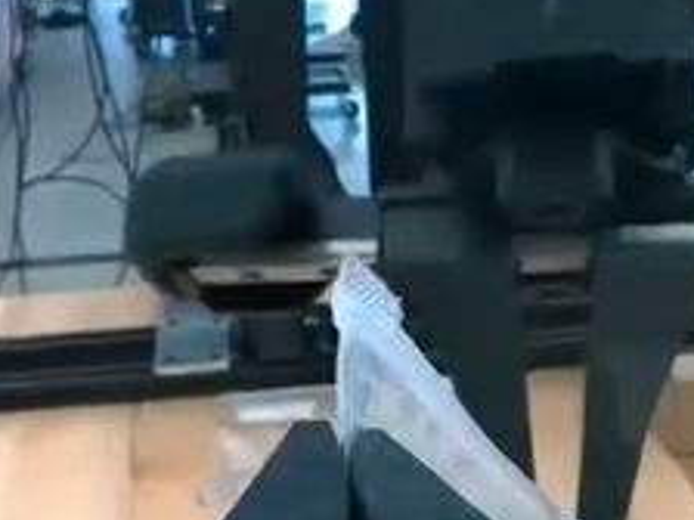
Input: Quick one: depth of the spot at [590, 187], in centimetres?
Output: 21.2 centimetres
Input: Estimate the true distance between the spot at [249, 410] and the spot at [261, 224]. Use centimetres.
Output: 44.6 centimetres
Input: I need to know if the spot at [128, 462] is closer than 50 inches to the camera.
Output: Yep
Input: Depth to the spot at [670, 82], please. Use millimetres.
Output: 195 millimetres
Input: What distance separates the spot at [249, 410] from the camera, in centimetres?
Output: 65.1 centimetres
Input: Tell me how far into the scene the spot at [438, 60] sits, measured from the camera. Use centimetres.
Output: 19.1 centimetres
